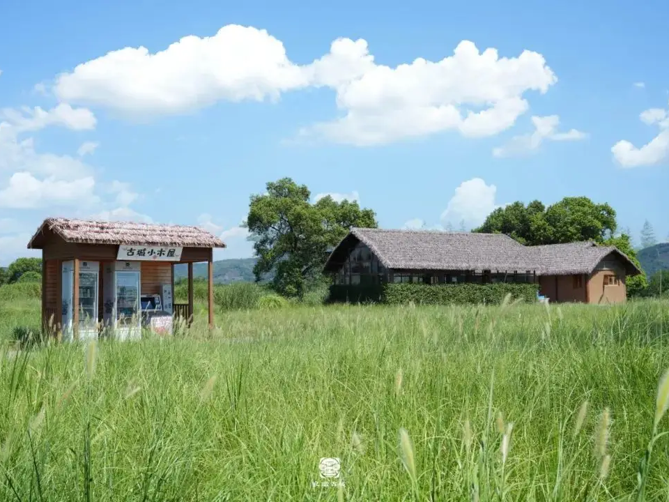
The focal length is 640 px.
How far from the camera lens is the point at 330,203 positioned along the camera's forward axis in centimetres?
3953

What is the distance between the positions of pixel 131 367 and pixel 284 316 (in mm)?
9400

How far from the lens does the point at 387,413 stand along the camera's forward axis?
3319 mm

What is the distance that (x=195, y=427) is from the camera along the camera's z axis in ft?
10.4

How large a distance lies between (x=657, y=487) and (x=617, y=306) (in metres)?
5.61

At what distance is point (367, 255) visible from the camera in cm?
3184

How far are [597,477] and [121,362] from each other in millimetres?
3685

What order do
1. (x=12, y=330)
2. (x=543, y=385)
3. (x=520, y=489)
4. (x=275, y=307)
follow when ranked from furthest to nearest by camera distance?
(x=275, y=307) → (x=12, y=330) → (x=543, y=385) → (x=520, y=489)

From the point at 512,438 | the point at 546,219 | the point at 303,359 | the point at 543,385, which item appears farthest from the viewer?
the point at 546,219

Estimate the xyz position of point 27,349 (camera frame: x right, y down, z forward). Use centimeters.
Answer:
(-247, 79, 512)

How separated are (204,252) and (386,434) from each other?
41.3 feet

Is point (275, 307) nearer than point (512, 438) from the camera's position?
No

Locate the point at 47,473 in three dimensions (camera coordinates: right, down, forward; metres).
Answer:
(-1.11, 0.86, 2.45)

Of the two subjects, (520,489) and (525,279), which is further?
(525,279)

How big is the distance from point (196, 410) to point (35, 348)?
378 cm

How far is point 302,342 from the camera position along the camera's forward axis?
6.53 m

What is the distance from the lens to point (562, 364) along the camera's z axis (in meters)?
4.40

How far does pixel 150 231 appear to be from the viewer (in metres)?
14.6

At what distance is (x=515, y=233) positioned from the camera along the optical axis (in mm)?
48419

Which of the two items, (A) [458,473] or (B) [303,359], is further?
(B) [303,359]

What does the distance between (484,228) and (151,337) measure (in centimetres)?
4685

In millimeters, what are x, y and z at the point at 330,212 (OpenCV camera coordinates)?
(-233, -2332, 38624)

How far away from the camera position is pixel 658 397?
1496 millimetres
